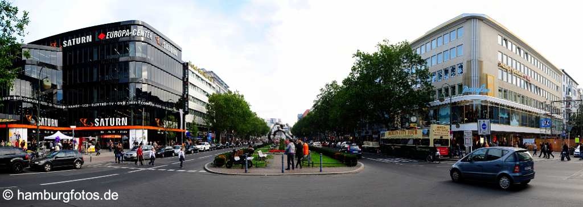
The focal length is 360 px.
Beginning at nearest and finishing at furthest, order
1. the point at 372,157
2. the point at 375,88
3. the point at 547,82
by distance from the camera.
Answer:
the point at 372,157, the point at 375,88, the point at 547,82

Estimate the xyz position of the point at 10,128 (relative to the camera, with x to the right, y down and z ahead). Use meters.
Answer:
(-42.64, 3.84, 54.91)

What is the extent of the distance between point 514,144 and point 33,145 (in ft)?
224

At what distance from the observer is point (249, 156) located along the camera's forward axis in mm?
26516

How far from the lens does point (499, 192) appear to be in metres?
13.0

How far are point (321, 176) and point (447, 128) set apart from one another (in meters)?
20.1

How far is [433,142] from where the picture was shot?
1328 inches

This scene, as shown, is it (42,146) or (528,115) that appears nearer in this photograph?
(42,146)

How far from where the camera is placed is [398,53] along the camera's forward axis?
53.8 meters

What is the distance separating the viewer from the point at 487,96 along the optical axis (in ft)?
181

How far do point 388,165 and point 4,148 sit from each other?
2538 cm

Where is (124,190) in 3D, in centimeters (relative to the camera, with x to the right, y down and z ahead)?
(-639, 332, 1383)

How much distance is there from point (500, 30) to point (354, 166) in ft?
162

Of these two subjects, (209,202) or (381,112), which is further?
(381,112)

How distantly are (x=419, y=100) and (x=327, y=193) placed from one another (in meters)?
44.5

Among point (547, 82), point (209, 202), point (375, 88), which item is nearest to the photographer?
point (209, 202)

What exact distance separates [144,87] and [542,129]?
3040 inches

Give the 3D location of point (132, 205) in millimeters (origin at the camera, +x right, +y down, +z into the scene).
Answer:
(-4632, 2986, 10570)

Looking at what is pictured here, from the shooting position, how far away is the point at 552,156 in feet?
125

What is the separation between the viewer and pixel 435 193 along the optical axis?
12812 millimetres

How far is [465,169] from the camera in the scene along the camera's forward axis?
15.3 metres

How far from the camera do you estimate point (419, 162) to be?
102 feet

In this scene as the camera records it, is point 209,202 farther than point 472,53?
No
